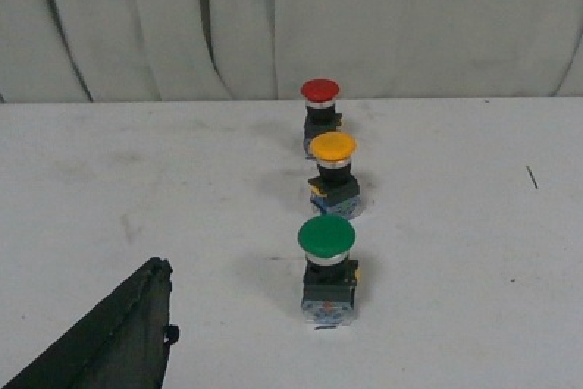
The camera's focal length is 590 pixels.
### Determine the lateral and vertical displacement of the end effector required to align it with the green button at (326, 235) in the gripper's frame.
left 1.6 cm and down 18.4 cm

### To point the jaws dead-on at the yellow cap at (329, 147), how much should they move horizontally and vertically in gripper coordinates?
left 1.6 cm and down 18.6 cm

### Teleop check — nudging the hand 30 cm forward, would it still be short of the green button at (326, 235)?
no

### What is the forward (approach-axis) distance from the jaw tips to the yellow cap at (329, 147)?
33.5 cm

